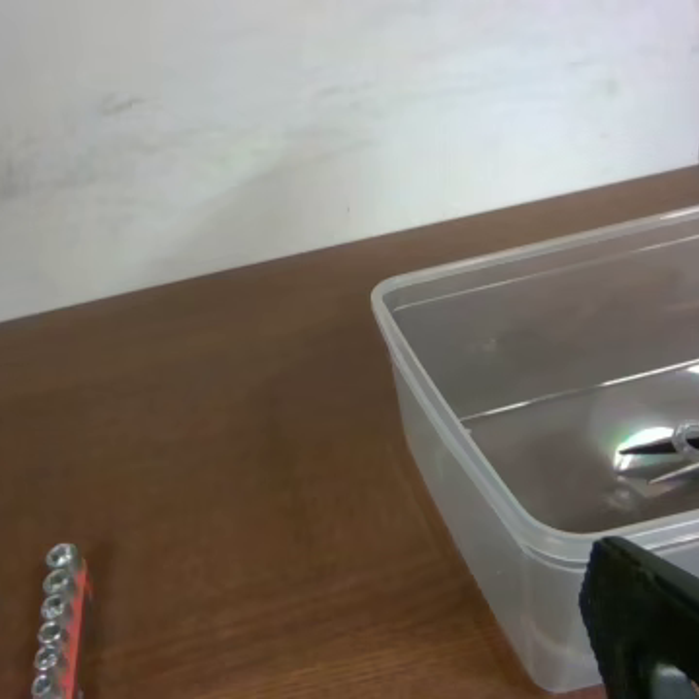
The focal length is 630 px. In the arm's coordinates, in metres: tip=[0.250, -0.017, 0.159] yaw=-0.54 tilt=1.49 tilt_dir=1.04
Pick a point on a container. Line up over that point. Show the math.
Container: pixel (562, 338)
Going straight down, the gripper lands: below the picture
Error right in the picture ~ 0.136 m
Error up in the picture ~ 0.244 m
Picture right, in the arm's axes = (cos(yaw), sin(yaw)) = (cos(-0.54), sin(-0.54)) = (0.858, -0.514)
Picture up, in the arm's axes = (-sin(yaw), cos(yaw)) = (0.514, 0.858)
Move = error right * picture right + error up * picture up = 0.136 * (0.858, -0.514) + 0.244 * (0.514, 0.858) = (0.242, 0.139) m
Target = tip + move = (0.250, -0.017) + (0.242, 0.139) = (0.492, 0.122) m
Length of the move = sqrt(0.242**2 + 0.139**2) = 0.279 m
Lined up before moving (within 0.02 m)? 0.279 >= 0.02, so no
